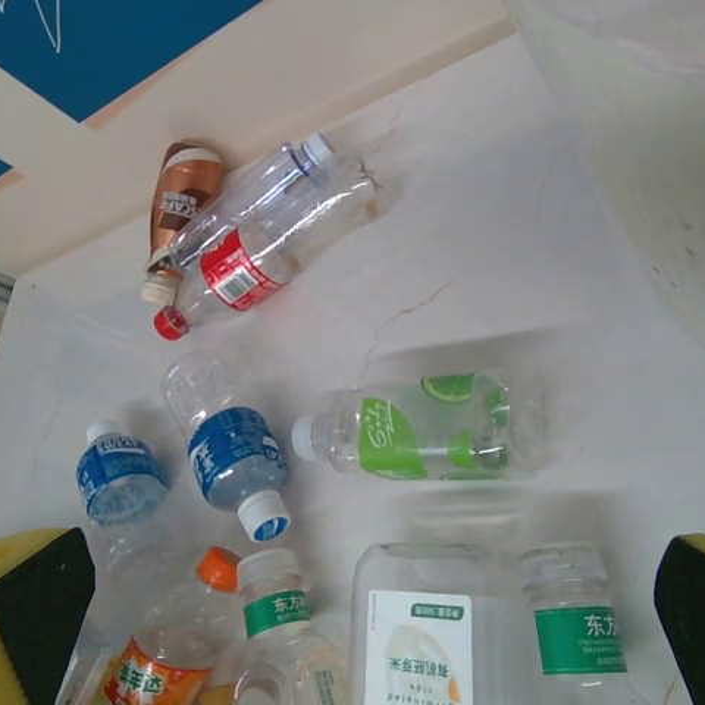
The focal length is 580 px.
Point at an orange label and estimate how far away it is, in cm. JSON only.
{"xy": [141, 682], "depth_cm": 36.6}
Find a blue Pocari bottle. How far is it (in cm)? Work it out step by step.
Pixel: (237, 456)
Endpoints: (191, 461), (270, 430)
Span in pixels = sqrt((270 - 191)**2 + (461 - 430)**2) = 85 px
Physical span ~ 6.0 cm
Depth = focal length * physical span / span in pixels = 580 * 6.0 / 85 = 40.9 cm
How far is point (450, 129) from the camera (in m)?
0.470
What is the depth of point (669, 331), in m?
0.323
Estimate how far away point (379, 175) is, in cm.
49.5
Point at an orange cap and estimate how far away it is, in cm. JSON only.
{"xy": [216, 572], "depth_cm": 39.0}
